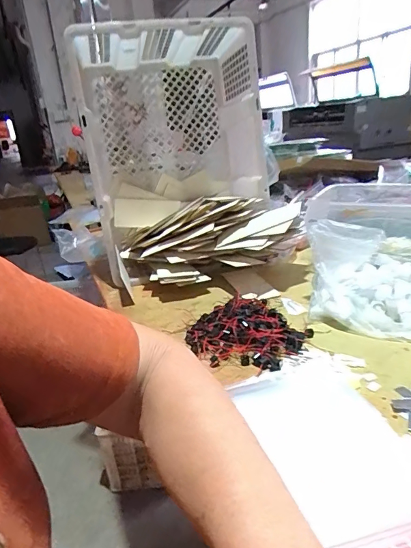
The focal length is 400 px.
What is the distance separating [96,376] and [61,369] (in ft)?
0.082

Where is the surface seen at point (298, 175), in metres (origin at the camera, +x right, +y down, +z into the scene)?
(0.347, -0.365, 1.472)

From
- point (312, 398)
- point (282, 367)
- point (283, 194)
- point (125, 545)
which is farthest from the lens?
point (283, 194)

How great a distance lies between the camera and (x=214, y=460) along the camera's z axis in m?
0.249

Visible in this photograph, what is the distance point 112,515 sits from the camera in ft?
3.836

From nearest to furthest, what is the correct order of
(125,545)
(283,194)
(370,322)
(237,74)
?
1. (370,322)
2. (237,74)
3. (125,545)
4. (283,194)

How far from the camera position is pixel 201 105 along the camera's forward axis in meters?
0.971

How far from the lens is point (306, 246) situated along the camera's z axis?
912 mm

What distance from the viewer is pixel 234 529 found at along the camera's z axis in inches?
8.47

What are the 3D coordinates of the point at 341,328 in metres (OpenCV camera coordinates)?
(0.203, 0.081, 0.592)

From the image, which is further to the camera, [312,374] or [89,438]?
[89,438]

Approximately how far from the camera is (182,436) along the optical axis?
10.53 inches

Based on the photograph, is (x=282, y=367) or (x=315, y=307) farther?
(x=315, y=307)

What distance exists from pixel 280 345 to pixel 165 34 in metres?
0.646

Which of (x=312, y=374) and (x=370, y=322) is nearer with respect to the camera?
(x=312, y=374)

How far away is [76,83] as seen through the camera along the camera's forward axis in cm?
74.5

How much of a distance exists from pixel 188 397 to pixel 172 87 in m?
0.856

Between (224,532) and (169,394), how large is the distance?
0.322 ft

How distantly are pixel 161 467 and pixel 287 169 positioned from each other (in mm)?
1299

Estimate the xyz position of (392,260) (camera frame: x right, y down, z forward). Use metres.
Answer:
(0.321, -0.023, 0.678)

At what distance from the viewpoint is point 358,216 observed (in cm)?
70.6

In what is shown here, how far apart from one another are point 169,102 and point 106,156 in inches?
8.65

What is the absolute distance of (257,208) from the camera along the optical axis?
795mm
